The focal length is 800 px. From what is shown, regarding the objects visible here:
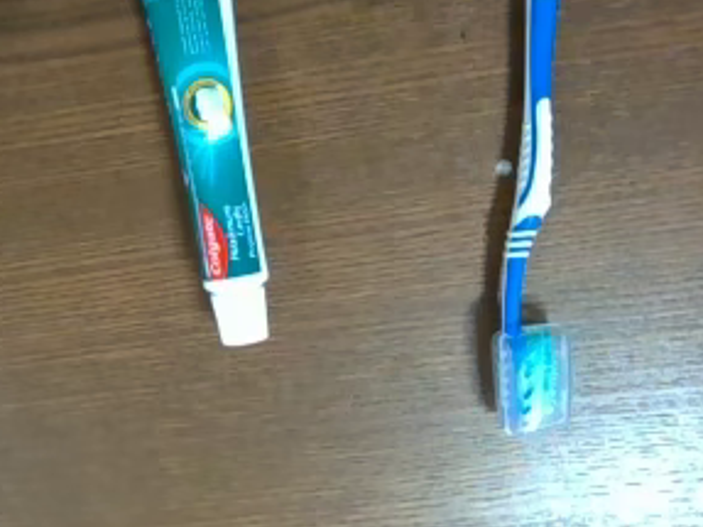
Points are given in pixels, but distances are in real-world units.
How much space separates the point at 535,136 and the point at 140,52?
0.131 metres

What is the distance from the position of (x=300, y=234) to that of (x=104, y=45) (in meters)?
0.091

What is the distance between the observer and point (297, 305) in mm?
278

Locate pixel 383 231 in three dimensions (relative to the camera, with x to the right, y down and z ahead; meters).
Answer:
(0.010, -0.011, 0.278)

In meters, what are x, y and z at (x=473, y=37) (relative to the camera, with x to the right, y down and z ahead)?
(0.038, -0.073, 0.271)

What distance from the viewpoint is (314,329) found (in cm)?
28.1

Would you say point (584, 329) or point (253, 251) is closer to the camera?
point (253, 251)

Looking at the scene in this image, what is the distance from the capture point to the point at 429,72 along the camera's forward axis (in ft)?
0.888

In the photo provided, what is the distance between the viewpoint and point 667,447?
30.2cm

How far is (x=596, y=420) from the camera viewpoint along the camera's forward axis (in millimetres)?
297

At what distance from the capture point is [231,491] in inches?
11.29

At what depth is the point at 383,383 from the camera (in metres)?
0.286

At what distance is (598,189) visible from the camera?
0.930ft

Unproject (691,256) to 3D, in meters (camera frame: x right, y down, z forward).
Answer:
(0.114, -0.002, 0.291)

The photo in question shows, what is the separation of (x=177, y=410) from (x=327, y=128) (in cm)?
11.2

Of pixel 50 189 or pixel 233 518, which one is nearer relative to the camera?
pixel 50 189

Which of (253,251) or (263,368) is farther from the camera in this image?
(263,368)

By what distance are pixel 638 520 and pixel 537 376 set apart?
0.257 feet

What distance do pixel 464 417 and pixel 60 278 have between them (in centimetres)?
15.2

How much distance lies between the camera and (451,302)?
11.19 inches

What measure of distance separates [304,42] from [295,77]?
0.011m
